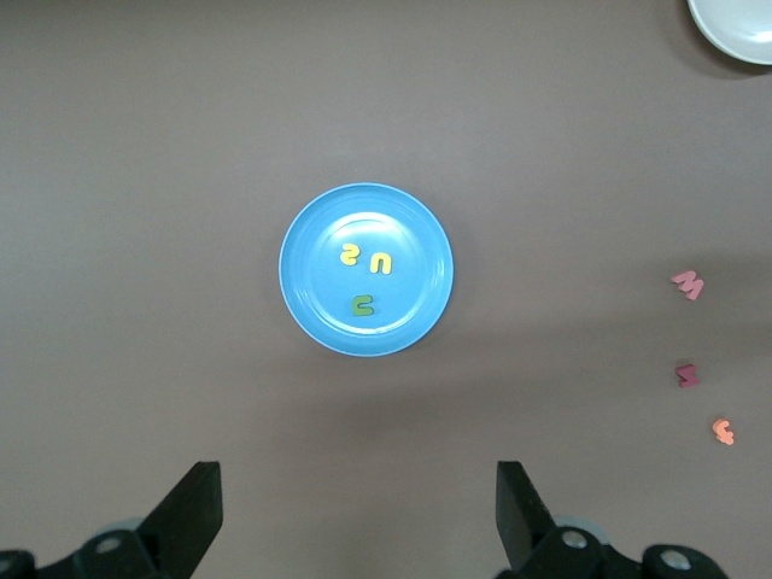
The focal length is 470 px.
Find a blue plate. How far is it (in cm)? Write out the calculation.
Pixel: (314, 309)
Edges: (279, 270), (454, 270)
Span in the image = 454 - 279 = 175 px
True span ≈ 19.9 cm
Distance = focal length · true span / span in the image = 470 · 19.9 / 175 = 53.4 cm
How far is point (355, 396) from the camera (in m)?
0.573
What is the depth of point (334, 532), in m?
0.595
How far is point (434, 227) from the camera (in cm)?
52.3
